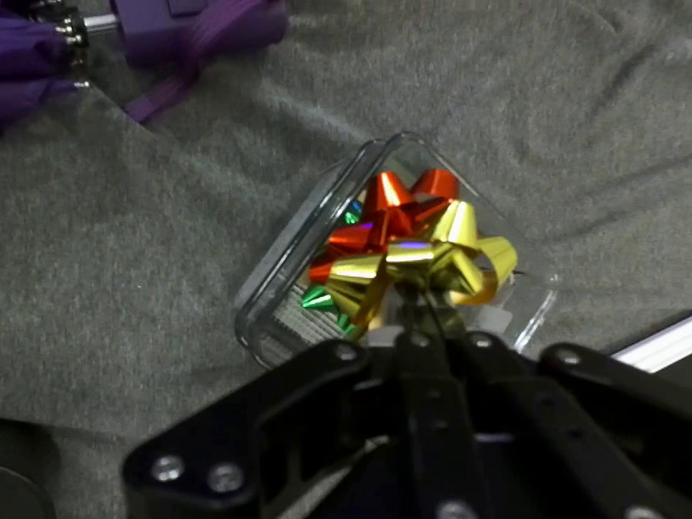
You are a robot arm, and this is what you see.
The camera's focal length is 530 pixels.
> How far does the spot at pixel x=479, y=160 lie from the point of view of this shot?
0.327 m
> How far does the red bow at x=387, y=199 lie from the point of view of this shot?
0.187 m
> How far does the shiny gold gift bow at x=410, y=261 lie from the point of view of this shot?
0.160 m
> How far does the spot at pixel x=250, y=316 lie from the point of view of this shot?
0.201 m
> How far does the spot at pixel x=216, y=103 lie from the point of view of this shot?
0.266 m
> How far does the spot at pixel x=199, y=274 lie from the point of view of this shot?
0.270 m
